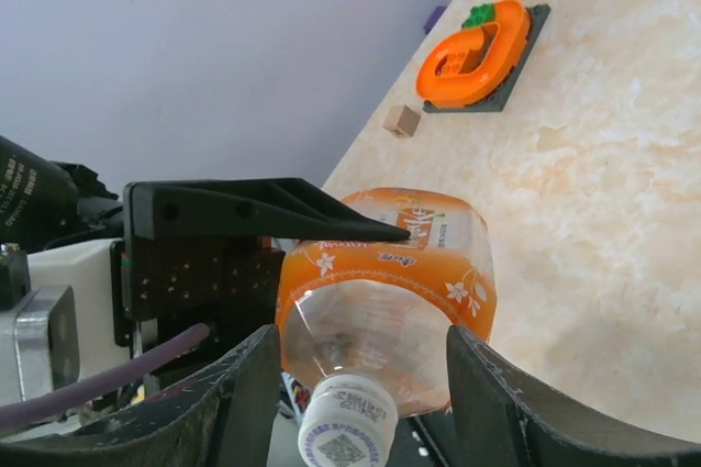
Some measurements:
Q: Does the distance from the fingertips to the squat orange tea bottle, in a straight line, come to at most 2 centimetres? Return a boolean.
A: False
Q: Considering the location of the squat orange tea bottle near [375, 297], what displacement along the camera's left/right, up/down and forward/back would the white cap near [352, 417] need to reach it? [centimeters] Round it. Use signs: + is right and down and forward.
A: [1, -4, 4]
